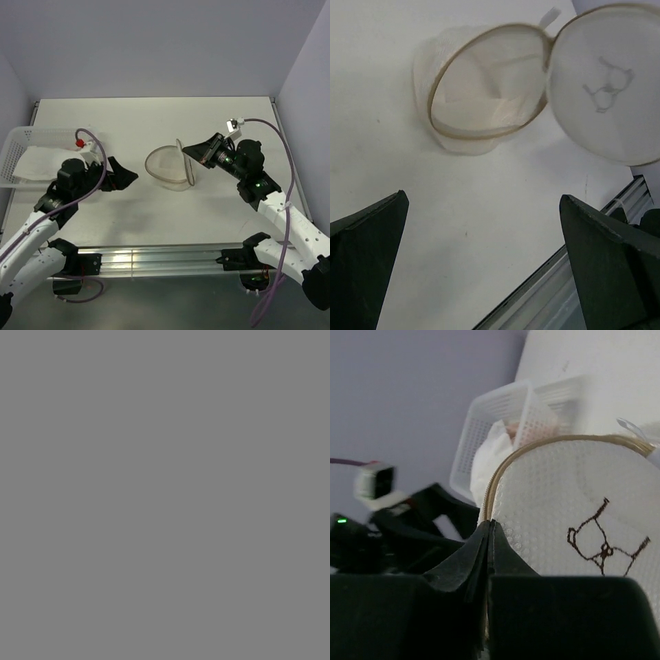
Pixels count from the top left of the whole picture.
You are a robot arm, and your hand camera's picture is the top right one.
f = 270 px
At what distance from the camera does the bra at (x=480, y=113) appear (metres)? Depth: 0.388 metres.
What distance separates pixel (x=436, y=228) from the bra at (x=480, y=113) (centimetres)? About 17.0 centimetres apart.
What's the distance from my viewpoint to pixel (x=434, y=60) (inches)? Somewhere near 15.2 inches.
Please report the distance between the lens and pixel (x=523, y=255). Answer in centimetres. Pixel (x=523, y=255) sits about 41.9 centimetres away.
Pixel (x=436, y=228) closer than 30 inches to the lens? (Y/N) Y.
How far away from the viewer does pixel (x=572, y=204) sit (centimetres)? Roughly 12.7 centimetres from the viewpoint.
